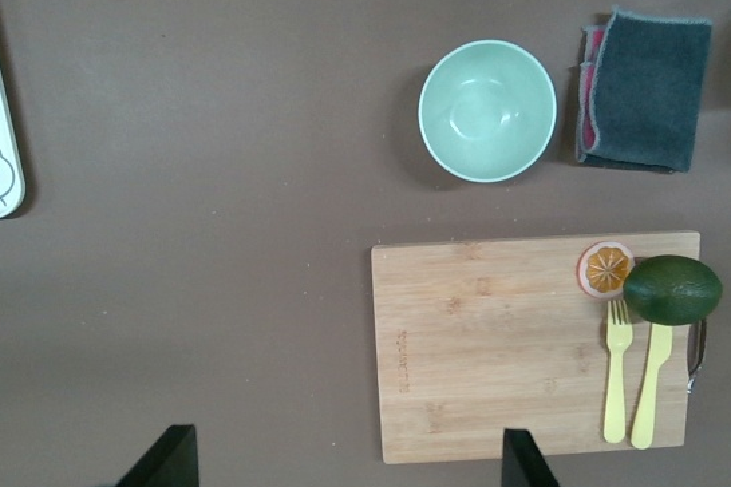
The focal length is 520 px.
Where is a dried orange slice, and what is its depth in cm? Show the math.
Location: (607, 262)
Edge pixels: (591, 295), (615, 243)
Size in the image = √((615 − 591)² + (295 − 243)²) = 57 px
True size ≈ 5.7 cm
Depth = focal length × true size ÷ size in the image = 520 × 5.7 ÷ 57 = 52.0 cm
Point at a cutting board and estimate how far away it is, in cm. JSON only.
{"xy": [490, 333], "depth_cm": 52.8}
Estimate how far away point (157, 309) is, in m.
0.534
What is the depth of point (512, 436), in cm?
14.2
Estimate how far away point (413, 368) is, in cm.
53.5
